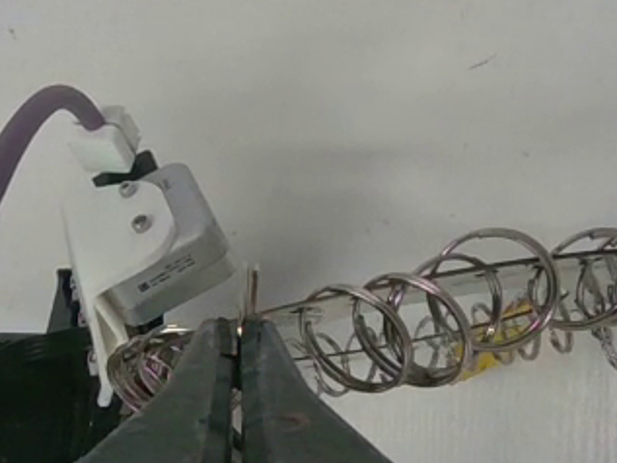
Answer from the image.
Estimate the real-world distance between the point at (364, 185) and the point at (512, 417).
Answer: ~4.7 inches.
I want to know how far the point at (512, 417) is from the camera.
Answer: ~13.1 inches.
Which of the point at (579, 362) and the point at (364, 185) is at the greater distance from the camera?
Answer: The point at (364, 185).
